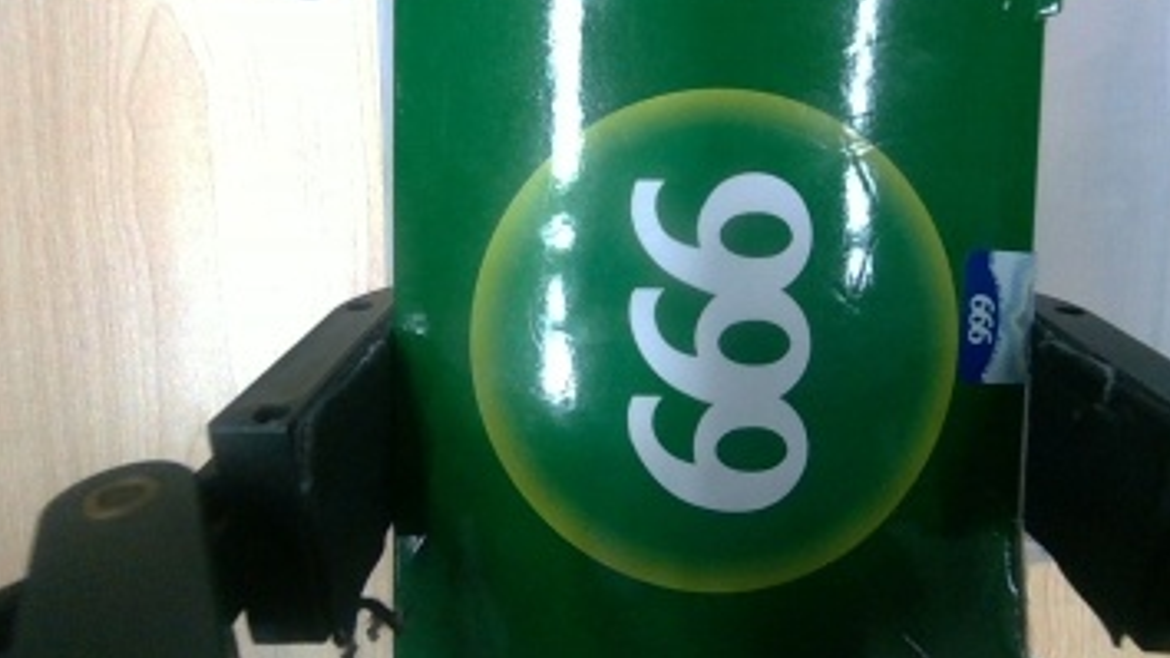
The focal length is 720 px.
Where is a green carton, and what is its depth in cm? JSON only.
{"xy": [705, 345], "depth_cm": 7.2}
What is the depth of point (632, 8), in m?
0.068
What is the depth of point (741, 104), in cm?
6.9
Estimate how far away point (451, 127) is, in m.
0.075
